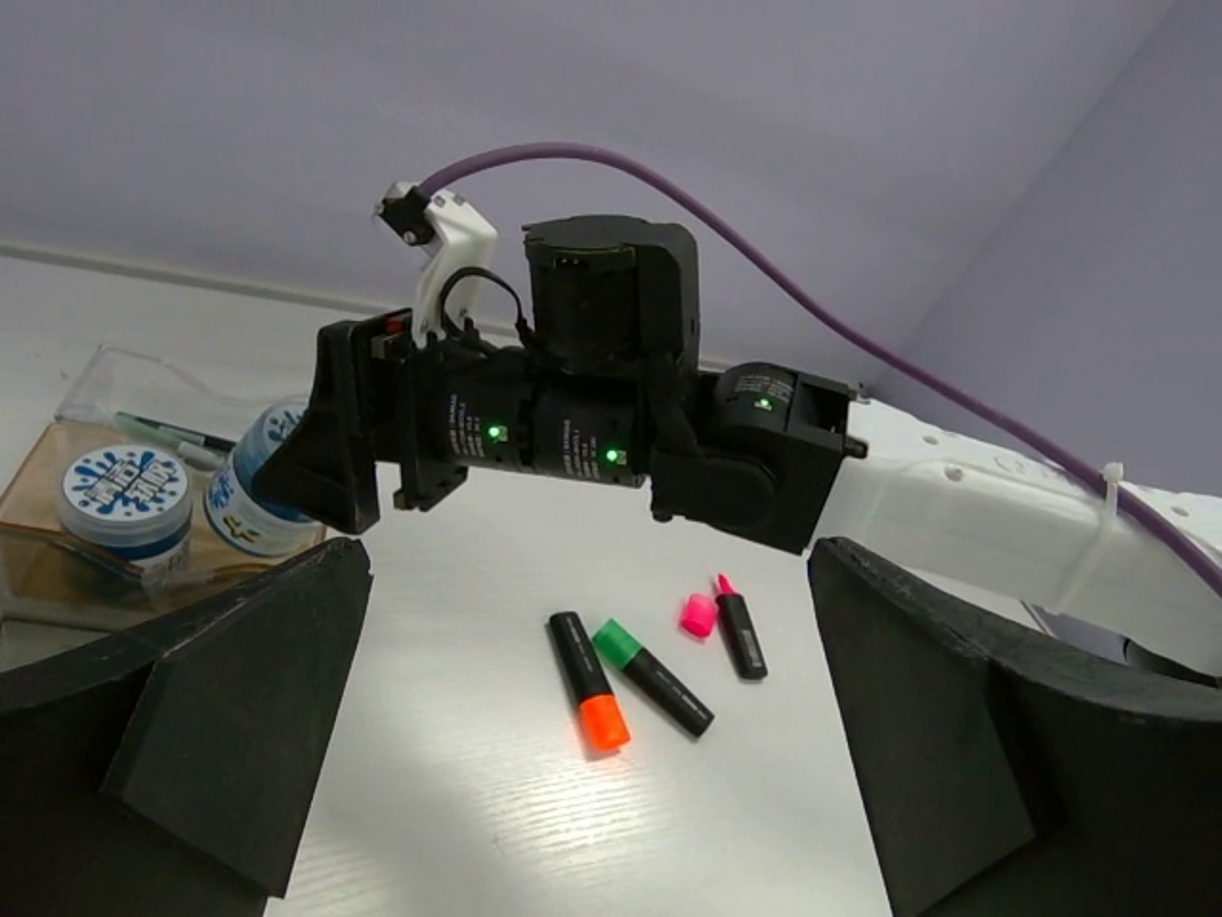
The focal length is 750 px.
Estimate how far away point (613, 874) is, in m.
0.442
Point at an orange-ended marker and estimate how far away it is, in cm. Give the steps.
Location: (604, 726)
Edges: (561, 614), (613, 749)
Span in the image = sqrt((613 - 561)**2 + (749 - 614)**2) = 145 px
Physical span ~ 10.3 cm
Depth = focal length * physical span / span in the image = 750 * 10.3 / 145 = 53.3 cm
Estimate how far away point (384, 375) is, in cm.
33.7
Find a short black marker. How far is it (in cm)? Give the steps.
Location: (617, 644)
Edges: (600, 631), (707, 729)
Span in the image = sqrt((707 - 600)**2 + (729 - 631)**2) = 145 px
Physical span ~ 10.3 cm
Depth = focal length * physical span / span in the image = 750 * 10.3 / 145 = 53.3 cm
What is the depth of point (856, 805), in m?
0.551
